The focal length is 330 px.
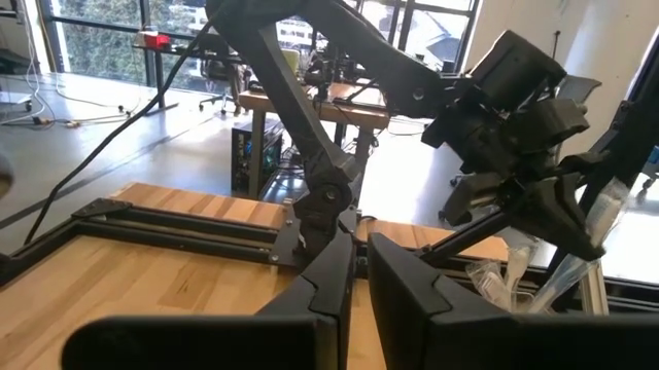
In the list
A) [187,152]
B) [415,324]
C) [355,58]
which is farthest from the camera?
[187,152]

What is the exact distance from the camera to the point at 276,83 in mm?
420

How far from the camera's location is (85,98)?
13.095 feet

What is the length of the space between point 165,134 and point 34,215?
1.741 metres

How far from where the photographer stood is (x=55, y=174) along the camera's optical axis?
2.433 meters

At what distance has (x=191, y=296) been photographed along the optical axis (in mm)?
421

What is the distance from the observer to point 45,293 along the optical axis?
39.5 cm

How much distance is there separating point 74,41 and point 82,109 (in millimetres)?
1301

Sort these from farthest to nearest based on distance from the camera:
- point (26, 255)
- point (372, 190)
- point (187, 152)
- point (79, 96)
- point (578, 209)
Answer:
point (79, 96) → point (187, 152) → point (372, 190) → point (26, 255) → point (578, 209)

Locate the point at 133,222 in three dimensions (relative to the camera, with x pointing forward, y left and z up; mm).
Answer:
(529, 317, -55)

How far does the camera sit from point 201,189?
2.479 metres

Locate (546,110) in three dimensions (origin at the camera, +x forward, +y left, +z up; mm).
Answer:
(304, -197, 72)

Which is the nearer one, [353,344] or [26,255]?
[353,344]

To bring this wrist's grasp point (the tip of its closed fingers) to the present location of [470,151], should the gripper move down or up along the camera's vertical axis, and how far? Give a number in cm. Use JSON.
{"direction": "up", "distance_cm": 5.8}

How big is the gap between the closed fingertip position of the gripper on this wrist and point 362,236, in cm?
49.7

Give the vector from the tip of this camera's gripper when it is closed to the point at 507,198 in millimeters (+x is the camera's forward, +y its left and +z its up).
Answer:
(213, -161, 9)

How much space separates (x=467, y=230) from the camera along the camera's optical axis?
0.463 meters

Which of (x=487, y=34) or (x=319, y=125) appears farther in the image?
(x=487, y=34)

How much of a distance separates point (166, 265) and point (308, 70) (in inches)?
61.39

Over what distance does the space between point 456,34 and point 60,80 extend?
501.7 cm

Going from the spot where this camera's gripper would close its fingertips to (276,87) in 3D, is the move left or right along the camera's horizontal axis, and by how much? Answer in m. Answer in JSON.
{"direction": "left", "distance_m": 0.080}

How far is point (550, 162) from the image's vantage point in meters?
0.331

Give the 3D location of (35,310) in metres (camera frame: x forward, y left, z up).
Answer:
(0.372, 0.334, -0.139)

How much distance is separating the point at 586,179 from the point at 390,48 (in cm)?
29.6

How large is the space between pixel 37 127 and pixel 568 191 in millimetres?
4262

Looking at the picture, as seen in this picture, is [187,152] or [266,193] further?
[187,152]

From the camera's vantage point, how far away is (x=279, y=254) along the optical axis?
0.487m
